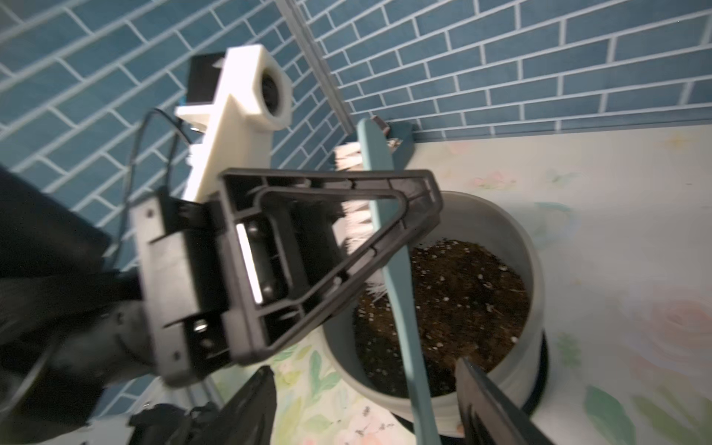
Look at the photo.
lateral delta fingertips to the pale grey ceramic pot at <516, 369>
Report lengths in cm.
10.4 to the right
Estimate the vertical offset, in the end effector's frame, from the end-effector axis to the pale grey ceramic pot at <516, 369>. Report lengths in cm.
6.4 down
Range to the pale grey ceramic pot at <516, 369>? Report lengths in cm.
16.5
